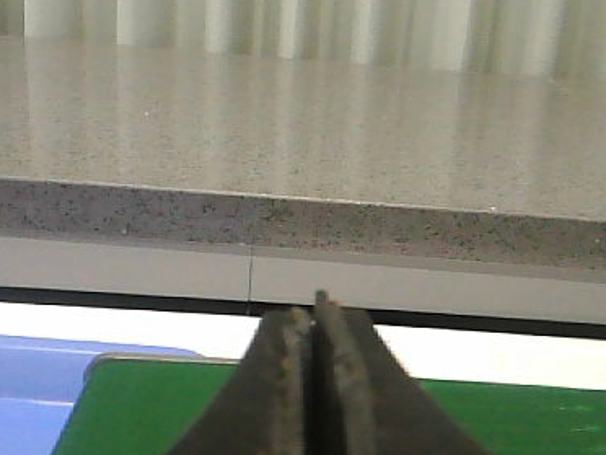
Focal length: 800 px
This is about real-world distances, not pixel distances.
The distance from point [600, 260] to point [360, 428] is 53.9 cm.
The depth of point [74, 217] is 57.7 cm.
The image puts point [313, 444] at a depth of 11.2 cm.
The camera is separated from point [544, 12] by 116.4 cm.
In camera coordinates, point [74, 238] has a depth of 58.5 cm.
Point [74, 217] lies at a distance from point [313, 444] of about 49.5 cm.
Of point [360, 428] and point [600, 260], the shallower in depth is point [360, 428].
From the look of it, point [72, 261] is 59.5 cm from the camera.
